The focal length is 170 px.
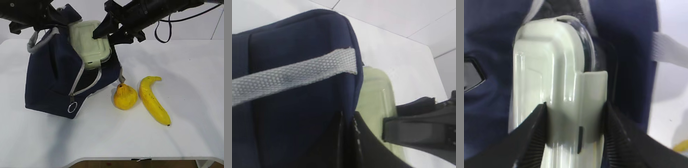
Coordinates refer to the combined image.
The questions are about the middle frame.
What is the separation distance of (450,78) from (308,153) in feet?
3.215

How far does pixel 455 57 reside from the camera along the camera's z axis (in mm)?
886

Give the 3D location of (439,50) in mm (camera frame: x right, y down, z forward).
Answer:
(499, -145, 909)

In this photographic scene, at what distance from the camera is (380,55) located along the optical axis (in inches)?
24.05

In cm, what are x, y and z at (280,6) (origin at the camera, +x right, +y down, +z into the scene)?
(-15.7, -17.6, 42.6)

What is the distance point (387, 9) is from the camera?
1.855 feet

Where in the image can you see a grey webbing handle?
(295, 75)

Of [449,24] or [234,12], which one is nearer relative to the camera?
[234,12]

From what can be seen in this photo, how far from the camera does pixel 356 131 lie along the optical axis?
3.49 inches

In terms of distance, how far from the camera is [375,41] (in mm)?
620

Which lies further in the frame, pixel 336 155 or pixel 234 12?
pixel 234 12

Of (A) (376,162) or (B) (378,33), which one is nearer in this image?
(A) (376,162)

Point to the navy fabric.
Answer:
[302, 42]

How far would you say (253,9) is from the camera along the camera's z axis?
1.243 ft

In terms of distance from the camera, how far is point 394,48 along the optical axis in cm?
67.9

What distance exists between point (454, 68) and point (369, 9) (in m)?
0.601

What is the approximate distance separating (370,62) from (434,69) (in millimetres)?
445

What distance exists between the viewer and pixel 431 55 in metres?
0.865

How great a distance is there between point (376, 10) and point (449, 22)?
331mm
